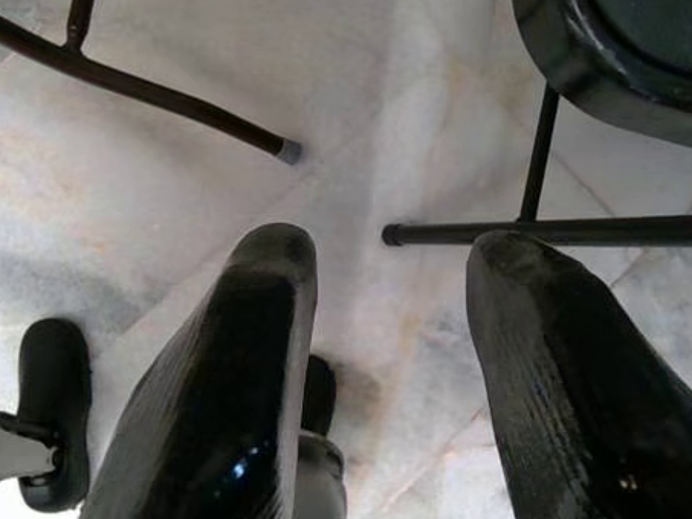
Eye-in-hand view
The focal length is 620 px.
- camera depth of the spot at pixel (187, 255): 26.4 inches.
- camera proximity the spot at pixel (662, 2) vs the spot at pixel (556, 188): The spot at pixel (662, 2).
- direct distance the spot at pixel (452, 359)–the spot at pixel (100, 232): 16.1 inches.
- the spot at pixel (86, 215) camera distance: 26.5 inches.
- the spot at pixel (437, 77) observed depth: 27.6 inches.
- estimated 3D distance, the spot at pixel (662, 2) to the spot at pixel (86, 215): 23.1 inches.
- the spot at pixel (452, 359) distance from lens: 26.6 inches.
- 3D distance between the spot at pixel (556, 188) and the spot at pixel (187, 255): 16.7 inches.
